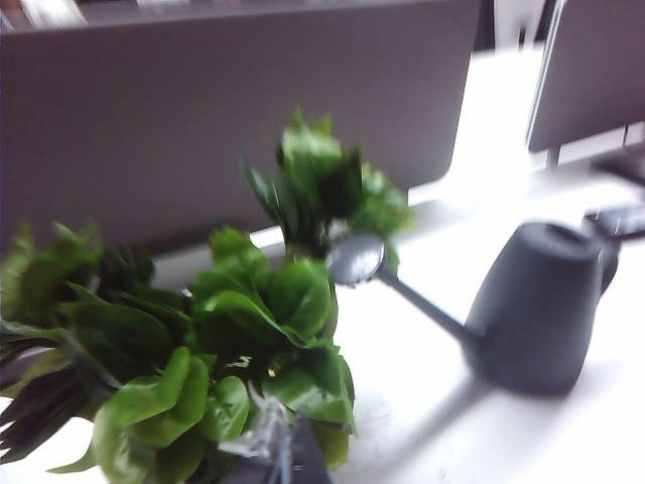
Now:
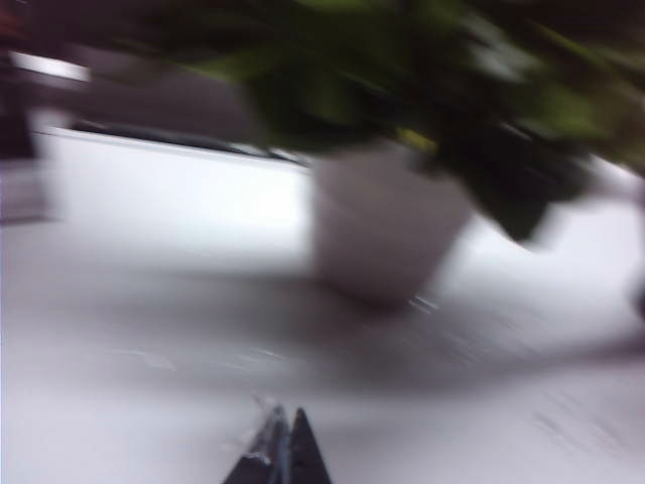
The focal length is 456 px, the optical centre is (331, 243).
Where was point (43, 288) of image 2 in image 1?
out of view
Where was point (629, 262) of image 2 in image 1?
[462, 309]
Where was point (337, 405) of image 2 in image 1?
out of view
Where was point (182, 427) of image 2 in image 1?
out of view
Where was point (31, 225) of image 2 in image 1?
out of view
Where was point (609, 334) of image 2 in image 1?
[446, 404]
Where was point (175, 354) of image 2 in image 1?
out of view
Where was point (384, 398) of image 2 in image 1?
out of view
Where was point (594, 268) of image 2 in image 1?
[434, 332]
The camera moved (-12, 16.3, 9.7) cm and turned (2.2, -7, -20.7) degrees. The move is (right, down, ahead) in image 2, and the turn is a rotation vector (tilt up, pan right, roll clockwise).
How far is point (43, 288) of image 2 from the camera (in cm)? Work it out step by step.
Same point in image 1: out of view, so can't triangulate
Depth ~ 29.2 cm
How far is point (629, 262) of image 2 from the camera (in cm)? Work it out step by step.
Same point in image 1: (462, 309)
Lens distortion: small
Corrected for the turn = (462, 309) rotated by (-2.2, 7, 20.7) degrees = (488, 384)
Parallax in x = 488 - 629 = -141 px
Pixels from centre = 488 - 331 = 157 px
Depth = (focal length * move right - pixels from centre * move ahead) / parallax = (456 * (-12) - 157 * 9.7) / (-141) = (-5472 - 1522.9) / (-141) = -6994.9 / (-141) = 49.6 cm
